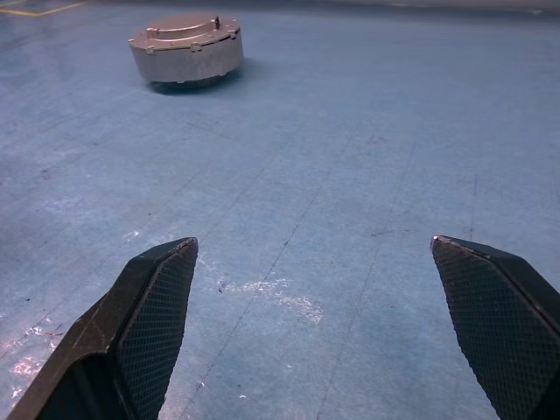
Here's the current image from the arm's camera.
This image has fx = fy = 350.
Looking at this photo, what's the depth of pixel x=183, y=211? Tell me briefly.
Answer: Maybe 8.0 inches.
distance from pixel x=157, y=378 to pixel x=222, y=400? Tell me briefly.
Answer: About 2.3 inches.
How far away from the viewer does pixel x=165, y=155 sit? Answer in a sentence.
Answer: That's 9.9 inches.
